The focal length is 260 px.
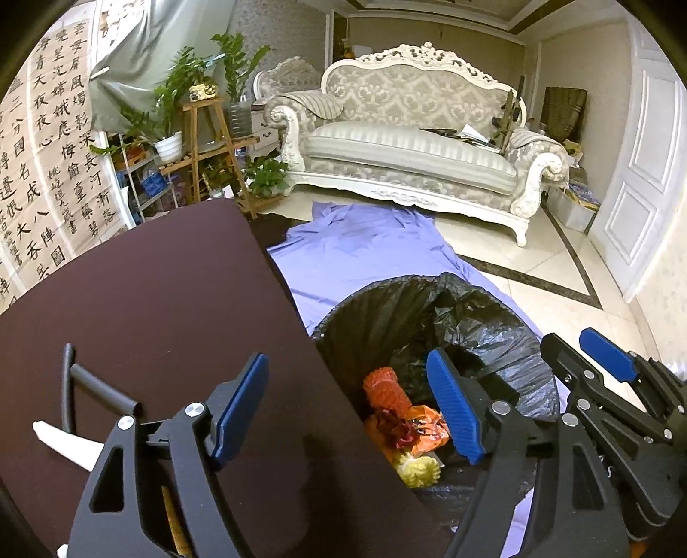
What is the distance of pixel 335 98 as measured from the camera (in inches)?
65.55

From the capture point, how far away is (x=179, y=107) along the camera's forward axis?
85.0 centimetres

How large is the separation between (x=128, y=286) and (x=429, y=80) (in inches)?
83.90

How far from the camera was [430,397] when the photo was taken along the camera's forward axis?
33.7 cm

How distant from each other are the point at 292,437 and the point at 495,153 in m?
1.643

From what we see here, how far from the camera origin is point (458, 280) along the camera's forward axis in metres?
0.305

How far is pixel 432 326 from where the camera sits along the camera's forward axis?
0.326 metres

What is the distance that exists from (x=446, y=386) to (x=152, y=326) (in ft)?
0.671

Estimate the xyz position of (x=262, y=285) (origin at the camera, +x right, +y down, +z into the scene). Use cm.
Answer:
(-6.7, -0.3, 20.1)

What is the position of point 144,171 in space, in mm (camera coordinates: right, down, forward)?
(-1138, -662, 1043)

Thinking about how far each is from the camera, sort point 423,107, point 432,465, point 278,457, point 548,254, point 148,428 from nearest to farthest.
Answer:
point 148,428, point 278,457, point 432,465, point 548,254, point 423,107

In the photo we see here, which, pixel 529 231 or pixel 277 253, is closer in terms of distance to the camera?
pixel 277 253

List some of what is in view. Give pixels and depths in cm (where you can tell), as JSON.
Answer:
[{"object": "black-lined trash bin", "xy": [387, 309], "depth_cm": 31.5}, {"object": "black tube", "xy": [101, 386]}, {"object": "red cloth", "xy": [393, 429], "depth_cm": 28.6}, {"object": "tabletop", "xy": [150, 301], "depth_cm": 18.2}, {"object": "white paper scrap", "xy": [67, 444]}, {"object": "orange wrapper", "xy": [427, 432], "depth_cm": 28.2}]

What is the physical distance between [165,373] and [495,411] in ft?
0.601

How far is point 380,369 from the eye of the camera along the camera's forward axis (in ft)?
1.140

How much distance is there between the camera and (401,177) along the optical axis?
1.390 metres

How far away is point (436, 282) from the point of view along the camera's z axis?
12.11 inches

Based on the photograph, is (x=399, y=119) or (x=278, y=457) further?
(x=399, y=119)
